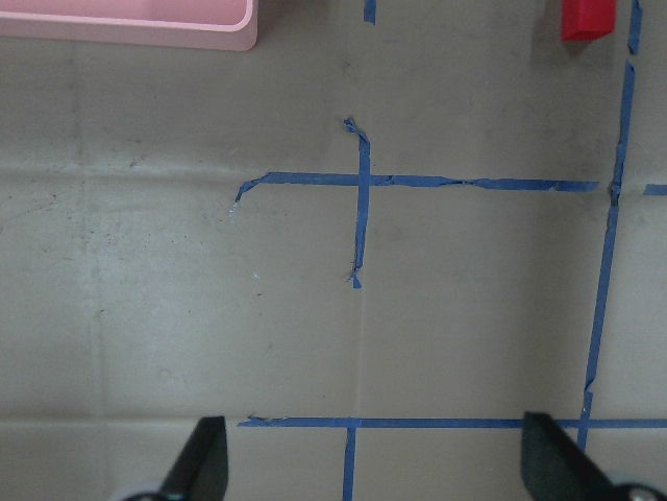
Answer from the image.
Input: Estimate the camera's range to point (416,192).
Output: 44.2cm.
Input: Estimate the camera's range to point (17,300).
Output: 44.3cm.
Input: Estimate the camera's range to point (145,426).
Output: 47.2cm.
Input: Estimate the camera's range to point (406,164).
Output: 43.7cm.
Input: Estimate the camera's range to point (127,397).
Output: 46.6cm.
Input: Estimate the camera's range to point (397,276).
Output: 45.6cm.
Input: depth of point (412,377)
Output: 47.7cm.
